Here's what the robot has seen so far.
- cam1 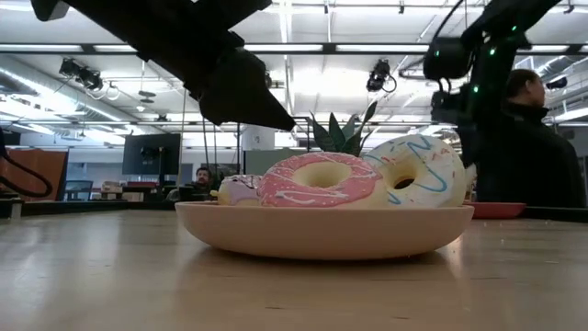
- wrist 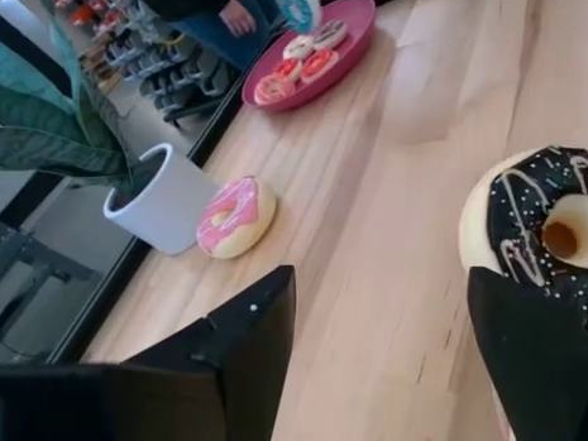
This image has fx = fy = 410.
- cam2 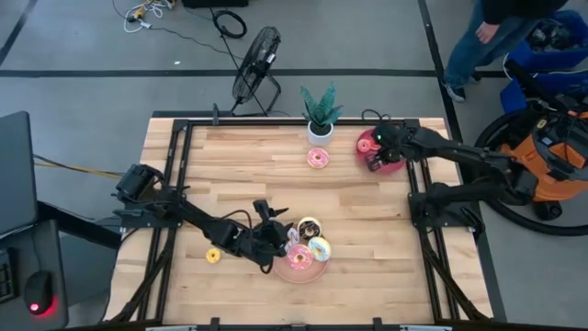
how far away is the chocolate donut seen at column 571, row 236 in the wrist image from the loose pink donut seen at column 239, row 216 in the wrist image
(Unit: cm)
25.8
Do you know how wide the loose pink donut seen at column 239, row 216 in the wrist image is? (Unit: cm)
7.7
